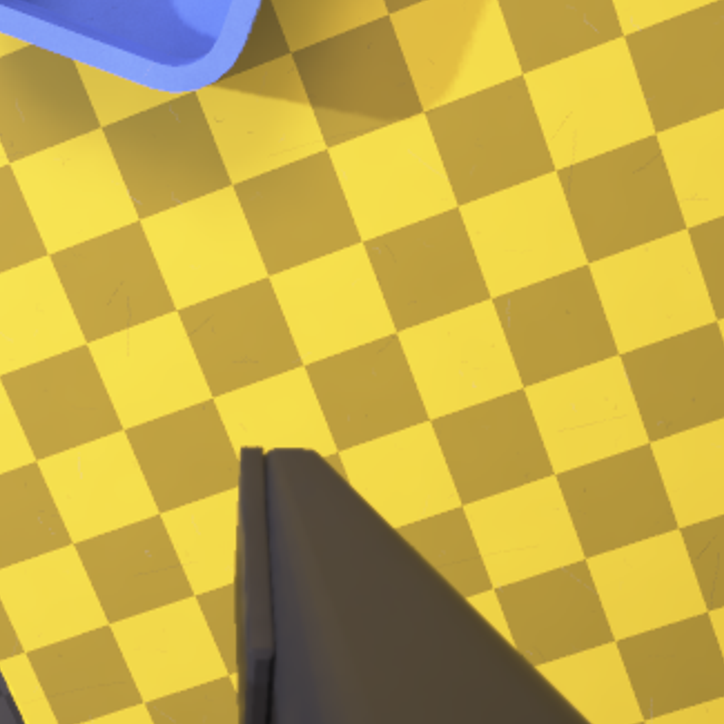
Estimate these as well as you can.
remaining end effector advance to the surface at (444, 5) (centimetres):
27.2
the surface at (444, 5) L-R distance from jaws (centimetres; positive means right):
8.4
